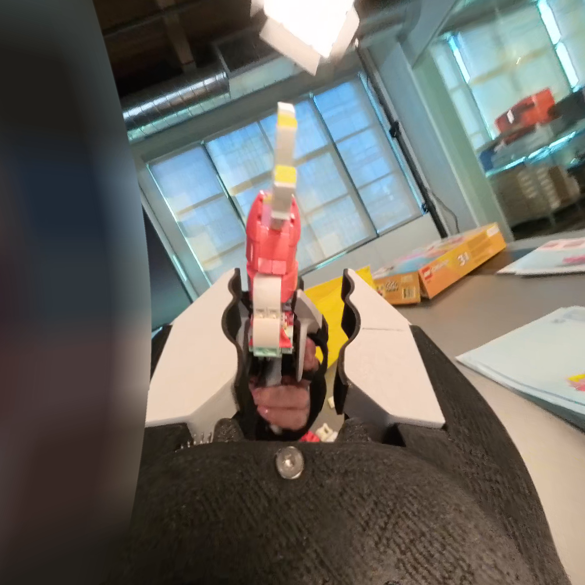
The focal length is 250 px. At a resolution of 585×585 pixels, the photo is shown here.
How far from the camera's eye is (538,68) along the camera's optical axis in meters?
3.508

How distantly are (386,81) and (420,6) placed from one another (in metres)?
0.690

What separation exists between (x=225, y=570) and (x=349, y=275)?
0.106 metres

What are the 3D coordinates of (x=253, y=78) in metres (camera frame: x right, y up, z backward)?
(-0.373, 2.023, -2.319)

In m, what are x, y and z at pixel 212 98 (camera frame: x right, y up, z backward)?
(-0.768, 1.851, -2.346)

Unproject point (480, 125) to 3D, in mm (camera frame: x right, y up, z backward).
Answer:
(2617, 2324, -3419)

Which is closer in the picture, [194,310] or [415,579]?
[415,579]

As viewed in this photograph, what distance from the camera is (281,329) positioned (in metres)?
0.168

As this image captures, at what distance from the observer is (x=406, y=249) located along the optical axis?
10.800ft

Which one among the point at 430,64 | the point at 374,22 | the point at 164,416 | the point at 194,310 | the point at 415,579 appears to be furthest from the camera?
the point at 430,64

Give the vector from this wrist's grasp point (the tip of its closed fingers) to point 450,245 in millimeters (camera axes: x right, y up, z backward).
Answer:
(336, 87, -367)

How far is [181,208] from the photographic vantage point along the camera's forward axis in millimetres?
2993

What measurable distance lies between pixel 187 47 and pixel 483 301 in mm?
3202

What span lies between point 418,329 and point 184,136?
142.50 inches

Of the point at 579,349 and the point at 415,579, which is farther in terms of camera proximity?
the point at 579,349

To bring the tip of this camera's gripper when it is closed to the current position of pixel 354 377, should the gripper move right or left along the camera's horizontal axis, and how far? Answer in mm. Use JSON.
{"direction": "right", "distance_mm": 19}

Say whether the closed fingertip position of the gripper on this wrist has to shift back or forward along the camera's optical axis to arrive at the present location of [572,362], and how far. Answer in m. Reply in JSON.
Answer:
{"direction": "forward", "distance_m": 0.040}

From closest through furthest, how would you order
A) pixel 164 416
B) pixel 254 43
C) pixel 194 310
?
pixel 164 416
pixel 194 310
pixel 254 43

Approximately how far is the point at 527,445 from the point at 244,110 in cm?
371.7

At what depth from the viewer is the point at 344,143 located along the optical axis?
10.635 ft

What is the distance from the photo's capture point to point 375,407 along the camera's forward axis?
0.065 meters

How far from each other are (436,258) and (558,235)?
229 millimetres

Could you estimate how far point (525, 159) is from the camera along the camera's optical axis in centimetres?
273.6

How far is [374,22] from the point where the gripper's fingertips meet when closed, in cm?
362.6

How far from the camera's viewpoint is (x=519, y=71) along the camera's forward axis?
3.478 metres

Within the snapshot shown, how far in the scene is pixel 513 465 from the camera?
0.053m
